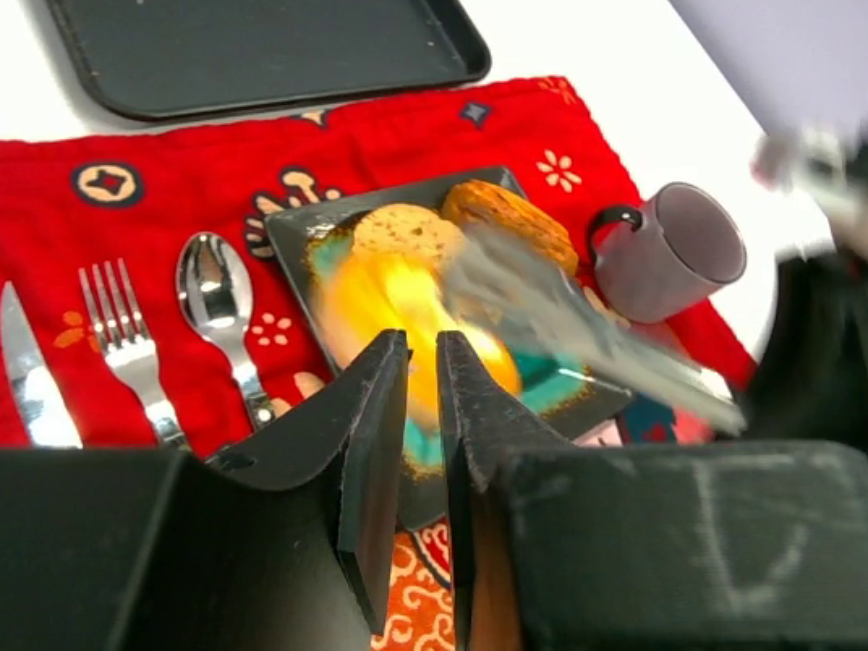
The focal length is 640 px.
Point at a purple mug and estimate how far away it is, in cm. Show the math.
Position in the image: (674, 250)
Edge pixels: (597, 282), (727, 217)
Apparent size = √((727 − 597)² + (282 − 217)²) = 145 px
True size ≈ 11.3 cm
Distance = focal length × true size ÷ apparent size = 640 × 11.3 ÷ 145 = 49.9 cm
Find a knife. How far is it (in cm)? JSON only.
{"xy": [34, 387], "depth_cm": 30.5}
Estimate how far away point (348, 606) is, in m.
0.07
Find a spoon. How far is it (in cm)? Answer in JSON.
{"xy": [214, 285], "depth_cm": 35.7}
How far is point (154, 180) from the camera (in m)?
0.38
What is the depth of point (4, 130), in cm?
36.6
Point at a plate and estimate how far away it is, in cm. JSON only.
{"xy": [311, 237], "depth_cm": 40.2}
